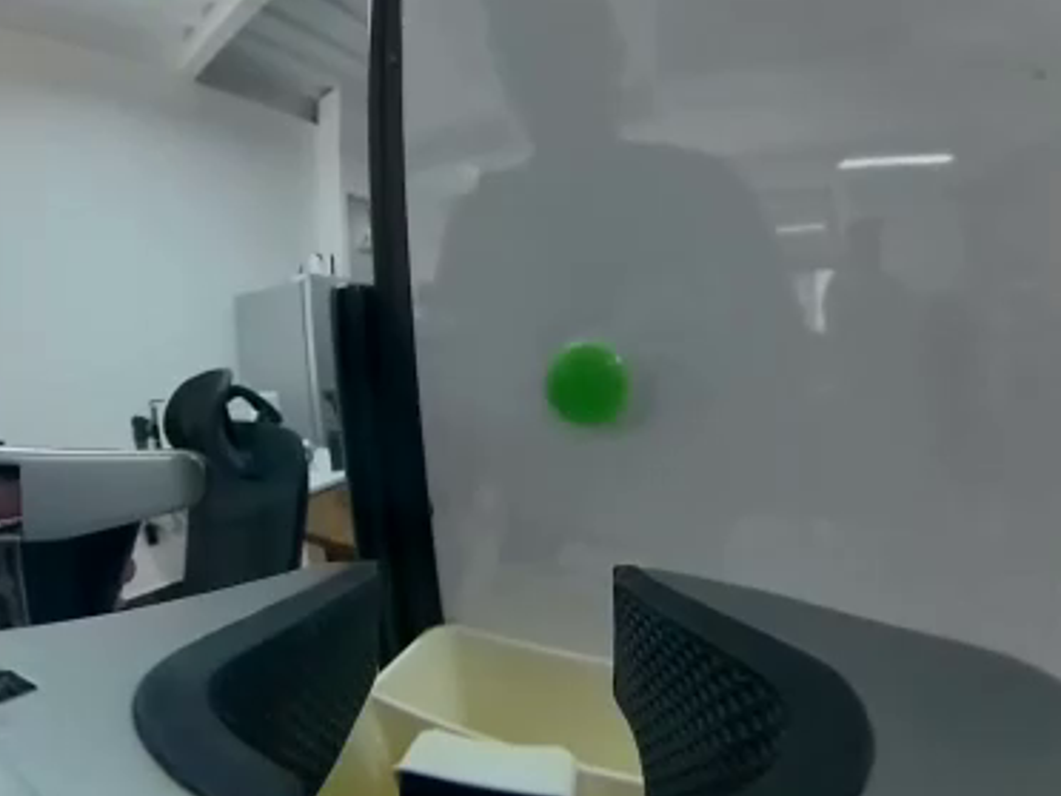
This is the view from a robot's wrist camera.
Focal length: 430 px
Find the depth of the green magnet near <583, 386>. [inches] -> 5.9 in
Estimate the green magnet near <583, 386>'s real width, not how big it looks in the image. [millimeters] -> 30 mm
